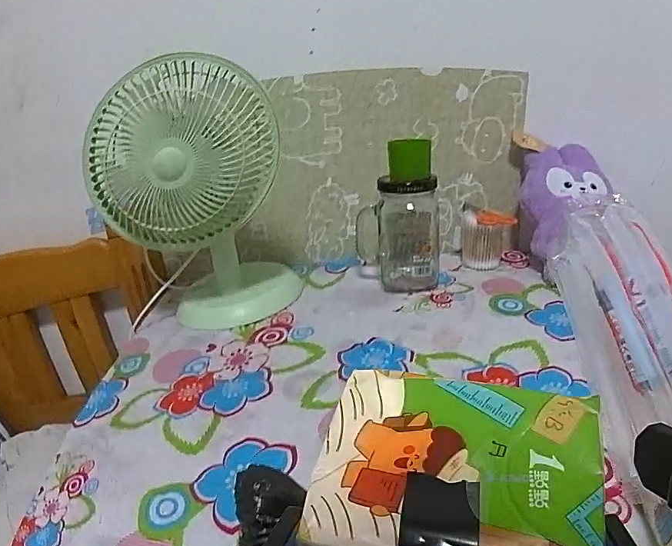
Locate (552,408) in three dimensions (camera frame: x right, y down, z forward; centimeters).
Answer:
(5.4, 3.3, 10.5)

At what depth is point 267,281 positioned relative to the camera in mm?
616

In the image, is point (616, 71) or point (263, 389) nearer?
point (263, 389)

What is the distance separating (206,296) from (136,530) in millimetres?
347

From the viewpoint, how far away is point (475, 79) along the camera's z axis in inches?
24.35

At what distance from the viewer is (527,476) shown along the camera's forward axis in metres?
0.093

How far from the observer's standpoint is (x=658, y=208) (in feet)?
2.158

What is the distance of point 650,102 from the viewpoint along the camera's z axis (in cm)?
59.8

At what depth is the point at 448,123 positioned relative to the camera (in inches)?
25.35

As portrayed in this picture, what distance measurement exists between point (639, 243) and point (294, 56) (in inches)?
23.45

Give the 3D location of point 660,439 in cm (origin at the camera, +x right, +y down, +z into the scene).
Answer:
(7.7, 3.7, 8.9)

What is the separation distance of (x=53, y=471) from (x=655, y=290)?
46.5cm

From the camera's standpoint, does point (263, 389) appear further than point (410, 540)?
Yes

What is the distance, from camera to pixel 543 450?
3.81 inches

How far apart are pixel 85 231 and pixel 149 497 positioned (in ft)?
1.751

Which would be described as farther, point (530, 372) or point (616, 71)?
point (616, 71)

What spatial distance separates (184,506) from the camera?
1.002 ft
